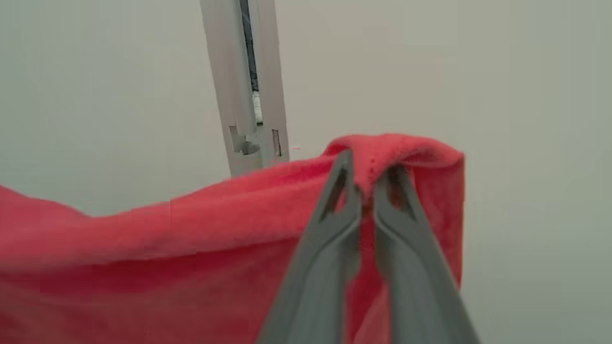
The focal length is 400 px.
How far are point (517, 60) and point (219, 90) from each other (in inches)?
12.44

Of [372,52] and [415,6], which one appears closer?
[415,6]

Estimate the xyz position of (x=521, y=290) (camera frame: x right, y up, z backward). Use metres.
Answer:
(0.257, -0.142, -0.468)

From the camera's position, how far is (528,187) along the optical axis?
40.9cm

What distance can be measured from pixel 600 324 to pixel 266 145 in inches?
17.80

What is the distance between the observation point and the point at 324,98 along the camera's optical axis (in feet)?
1.399

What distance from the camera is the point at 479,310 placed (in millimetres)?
497

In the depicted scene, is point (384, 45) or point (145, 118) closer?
point (384, 45)

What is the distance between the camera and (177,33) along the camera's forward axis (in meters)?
0.442

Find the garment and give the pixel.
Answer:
[77, 277]

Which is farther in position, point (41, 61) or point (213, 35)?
point (41, 61)

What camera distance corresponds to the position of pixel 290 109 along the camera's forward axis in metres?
0.443

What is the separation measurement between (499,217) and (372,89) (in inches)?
7.94

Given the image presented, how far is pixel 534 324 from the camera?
19.12 inches

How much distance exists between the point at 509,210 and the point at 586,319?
7.05 inches

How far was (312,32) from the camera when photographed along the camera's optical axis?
39.8 centimetres

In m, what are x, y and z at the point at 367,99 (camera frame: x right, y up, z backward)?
(0.066, 0.076, -0.413)

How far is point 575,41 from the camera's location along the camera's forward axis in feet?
1.096
